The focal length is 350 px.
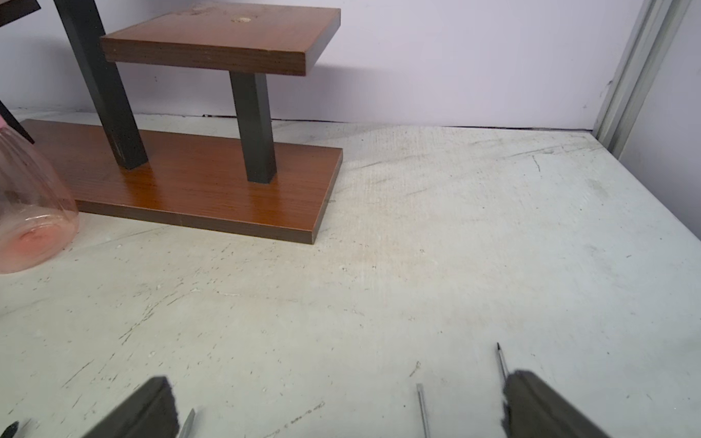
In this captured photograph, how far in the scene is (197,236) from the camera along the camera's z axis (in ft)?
1.070

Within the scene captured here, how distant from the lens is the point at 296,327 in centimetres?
25.5

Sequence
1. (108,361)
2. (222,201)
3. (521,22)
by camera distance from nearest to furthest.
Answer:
1. (108,361)
2. (222,201)
3. (521,22)

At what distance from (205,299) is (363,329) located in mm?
125

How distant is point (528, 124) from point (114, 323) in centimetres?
54.4

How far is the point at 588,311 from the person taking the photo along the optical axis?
273mm

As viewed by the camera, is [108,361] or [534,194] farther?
[534,194]

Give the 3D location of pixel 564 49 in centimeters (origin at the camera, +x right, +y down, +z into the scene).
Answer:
(27.9, -20.8, 45.1)

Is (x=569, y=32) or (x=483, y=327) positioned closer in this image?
(x=483, y=327)

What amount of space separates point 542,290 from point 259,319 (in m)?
0.224

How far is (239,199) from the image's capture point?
34.5cm

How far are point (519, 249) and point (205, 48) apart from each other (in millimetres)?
302

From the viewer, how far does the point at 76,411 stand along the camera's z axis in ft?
0.679

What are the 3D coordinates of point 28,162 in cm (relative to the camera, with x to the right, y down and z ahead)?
(-27.0, -4.5, 27.6)

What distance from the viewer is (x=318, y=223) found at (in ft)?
1.076

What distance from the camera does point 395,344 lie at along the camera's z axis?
247 millimetres

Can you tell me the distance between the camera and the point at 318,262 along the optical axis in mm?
304

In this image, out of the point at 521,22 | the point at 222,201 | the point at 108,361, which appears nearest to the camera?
the point at 108,361

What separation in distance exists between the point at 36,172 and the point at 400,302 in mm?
320

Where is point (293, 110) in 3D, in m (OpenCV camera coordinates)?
(-0.088, -0.156, 0.515)

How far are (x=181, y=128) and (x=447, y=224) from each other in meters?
0.403

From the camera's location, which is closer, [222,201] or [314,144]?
[222,201]

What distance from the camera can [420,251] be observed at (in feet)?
1.040
